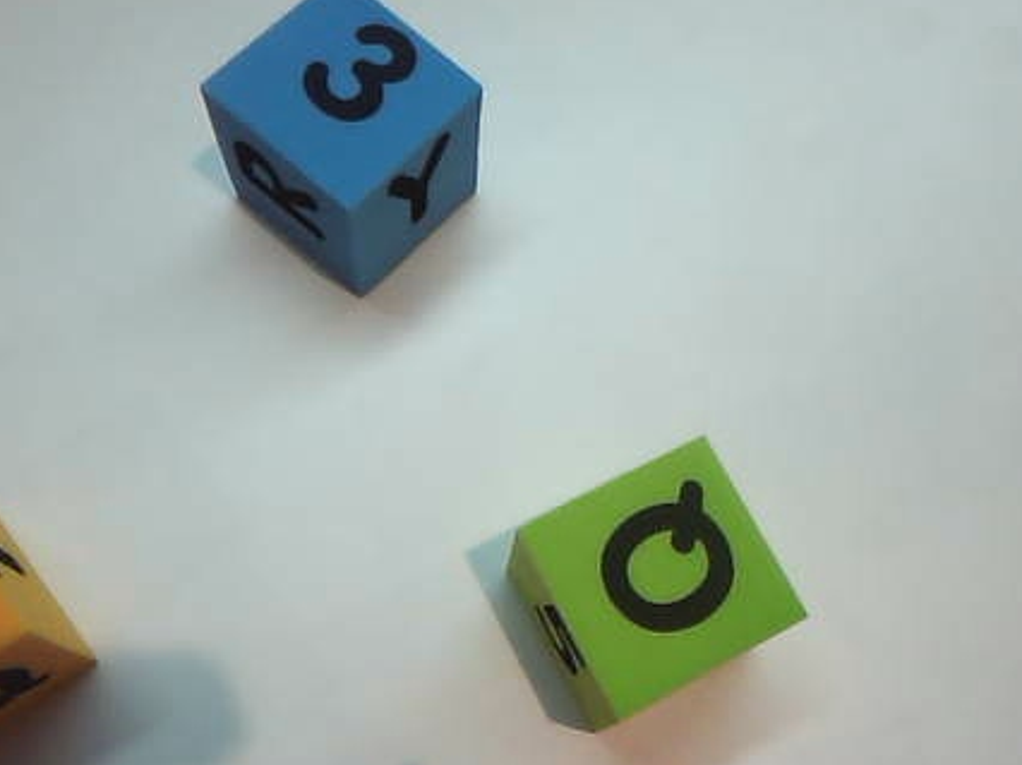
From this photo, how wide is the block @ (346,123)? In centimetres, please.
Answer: About 6.8 centimetres
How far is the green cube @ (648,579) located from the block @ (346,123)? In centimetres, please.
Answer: About 13.7 centimetres
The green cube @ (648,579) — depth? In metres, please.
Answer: About 0.250 metres
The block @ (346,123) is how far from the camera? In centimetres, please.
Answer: About 27.5 centimetres
